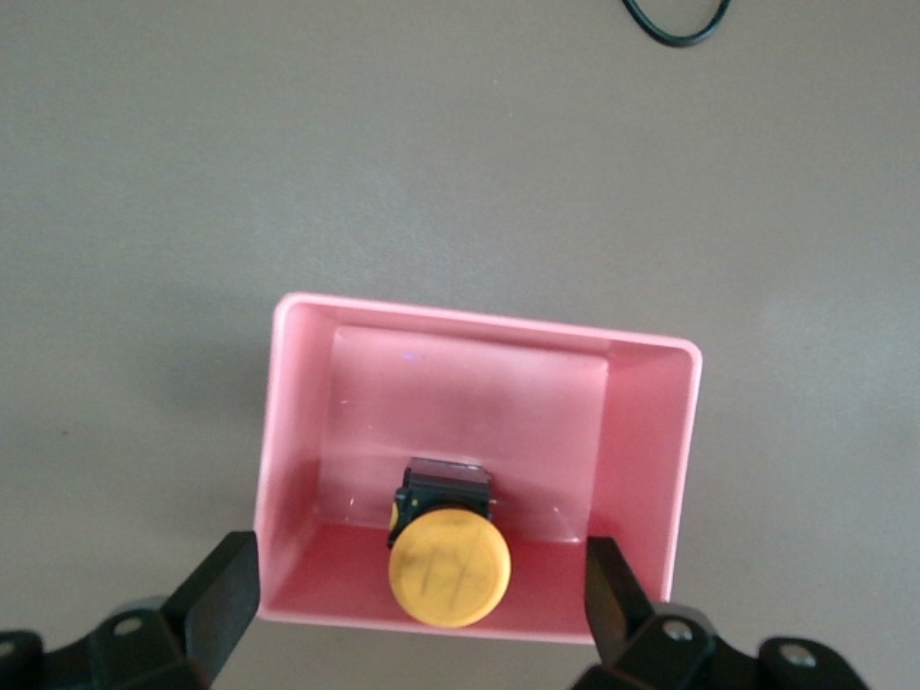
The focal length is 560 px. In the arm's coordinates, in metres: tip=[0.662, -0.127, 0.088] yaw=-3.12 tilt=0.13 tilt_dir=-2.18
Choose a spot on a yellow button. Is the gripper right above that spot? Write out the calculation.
Yellow button: at (449, 559)
Spot straight below the gripper: (426, 537)
Gap right in the image ~ 0.008 m
Gap up in the image ~ -0.007 m
Image right, in the arm's axes = (cos(yaw), sin(yaw)) = (cos(-3.12), sin(-3.12)) = (-1.000, -0.022)
Image up, in the arm's axes = (-sin(yaw), cos(yaw)) = (0.022, -1.000)
Move = gap right * image right + gap up * image up = 0.008 * (-1.000, -0.022) + (-0.007) * (0.022, -1.000) = (-0.008, 0.007) m
Goal = tip + move = (0.662, -0.127) + (-0.008, 0.007) = (0.654, -0.120) m
Distance to move = sqrt((-0.008)**2 + 0.007**2) = 0.011 m
Lined up (within 0.02 m)? 0.011 < 0.02, so yes
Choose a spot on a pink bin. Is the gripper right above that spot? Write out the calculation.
Pink bin: at (572, 413)
Spot straight below the gripper: (426, 537)
Gap right in the image ~ 0.070 m
Gap up in the image ~ 0.028 m
Image right, in the arm's axes = (cos(yaw), sin(yaw)) = (cos(-3.12), sin(-3.12)) = (-1.000, -0.022)
Image up, in the arm's axes = (-sin(yaw), cos(yaw)) = (0.022, -1.000)
Move = gap right * image right + gap up * image up = 0.070 * (-1.000, -0.022) + 0.028 * (0.022, -1.000) = (-0.069, -0.030) m
Goal = tip + move = (0.662, -0.127) + (-0.069, -0.030) = (0.593, -0.157) m
Distance to move = sqrt((-0.069)**2 + (-0.030)**2) = 0.075 m
Lined up (within 0.02 m)? 0.075 >= 0.02, so no
